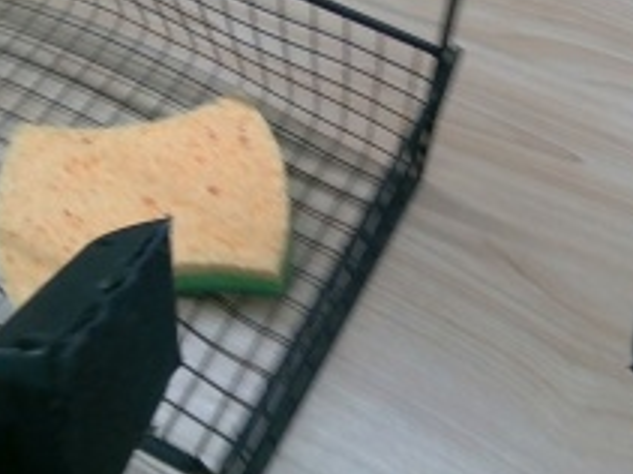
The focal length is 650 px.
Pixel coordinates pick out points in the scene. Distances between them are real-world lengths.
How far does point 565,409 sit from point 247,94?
0.180m

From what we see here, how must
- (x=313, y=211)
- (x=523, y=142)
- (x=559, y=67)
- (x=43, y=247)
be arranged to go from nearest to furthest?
(x=43, y=247)
(x=313, y=211)
(x=523, y=142)
(x=559, y=67)

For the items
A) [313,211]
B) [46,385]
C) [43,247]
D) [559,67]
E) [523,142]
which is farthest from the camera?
[559,67]

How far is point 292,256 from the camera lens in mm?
245

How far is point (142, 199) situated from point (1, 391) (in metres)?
0.170

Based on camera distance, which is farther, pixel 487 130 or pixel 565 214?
pixel 487 130

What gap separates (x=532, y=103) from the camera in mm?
290

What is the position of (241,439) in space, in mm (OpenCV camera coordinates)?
(-21, 58, 191)

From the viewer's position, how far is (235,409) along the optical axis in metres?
0.223

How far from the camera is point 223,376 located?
0.228 m

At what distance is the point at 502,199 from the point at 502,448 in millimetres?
99

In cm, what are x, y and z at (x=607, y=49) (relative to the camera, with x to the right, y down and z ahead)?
(14.2, -9.1, 30.7)

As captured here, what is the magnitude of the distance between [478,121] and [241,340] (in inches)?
5.55

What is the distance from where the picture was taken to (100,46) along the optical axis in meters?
0.297

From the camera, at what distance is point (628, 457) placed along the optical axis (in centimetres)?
21.6

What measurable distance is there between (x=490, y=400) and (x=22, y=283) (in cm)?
16.4

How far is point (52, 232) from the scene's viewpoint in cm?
22.7

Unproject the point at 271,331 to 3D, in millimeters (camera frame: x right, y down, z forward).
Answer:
(-16, 34, 236)

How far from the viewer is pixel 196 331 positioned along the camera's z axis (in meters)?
0.235

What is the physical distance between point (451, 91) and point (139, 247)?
23.3 cm

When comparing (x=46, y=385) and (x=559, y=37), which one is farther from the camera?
(x=559, y=37)

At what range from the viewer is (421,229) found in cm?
25.7

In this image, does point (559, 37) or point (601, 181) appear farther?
point (559, 37)
